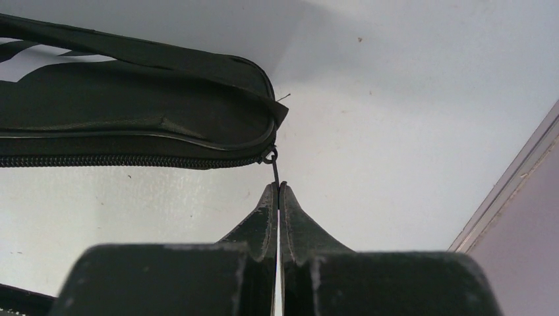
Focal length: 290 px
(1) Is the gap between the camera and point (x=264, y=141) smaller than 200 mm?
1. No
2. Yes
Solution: 2
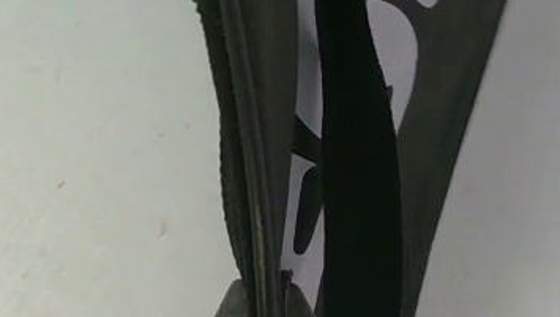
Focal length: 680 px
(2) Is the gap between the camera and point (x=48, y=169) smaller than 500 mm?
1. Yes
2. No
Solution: 1
